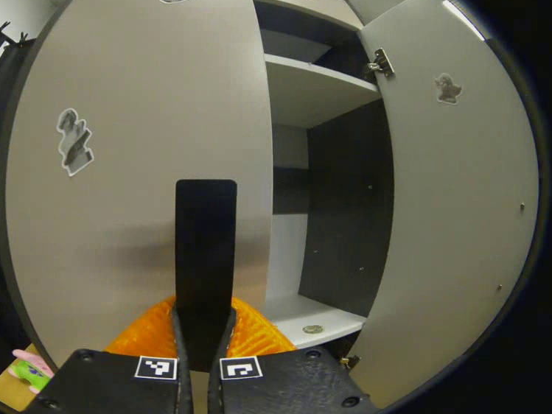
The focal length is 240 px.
- Find the depth of the surface at (294, 194). Roughly is fine.
- 50 centimetres
- What's the camera depth reading for the surface at (393, 158)? Roughly is fine.
- 30 centimetres
- Ranking the surface at (373, 124) and the surface at (9, 209) by distance from the camera, which comes out farther?
- The surface at (373, 124)
- Report the point-to-point distance between the surface at (267, 217) and the surface at (252, 323). Roughly is fine.
- 10 centimetres
- Tell me how far into the scene the surface at (57, 204) sits, measured from the camera. Roughly is fine.
- 12 centimetres
- From this vantage point, how far off is the surface at (267, 217)? Roughly is fine.
- 19 centimetres
- I'd like the distance from the camera to the surface at (252, 323). Roughly is fine.
- 11 centimetres
